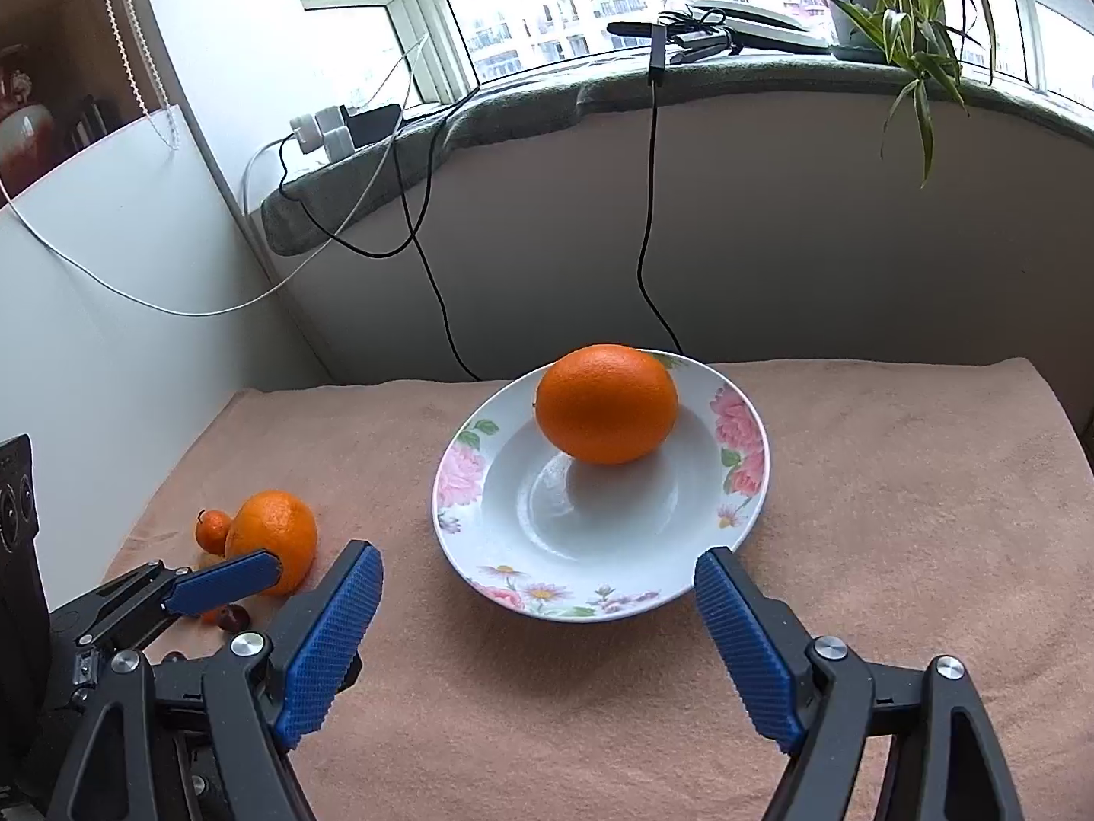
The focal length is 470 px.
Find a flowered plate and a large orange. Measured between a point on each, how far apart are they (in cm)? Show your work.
Flowered plate: pixel (554, 537), depth ≈ 24.3 cm
Large orange: pixel (605, 403), depth ≈ 23.1 cm
Difference across the image ≈ 7.4 cm
Depth difference = 24.3 - 23.1 = 1.2 cm
Distance = √(difference across the image² + depth difference²) = √(7.4² + 1.2²) = 7.5 cm
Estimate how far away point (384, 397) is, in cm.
39.3
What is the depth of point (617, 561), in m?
0.218
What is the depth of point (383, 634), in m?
0.231
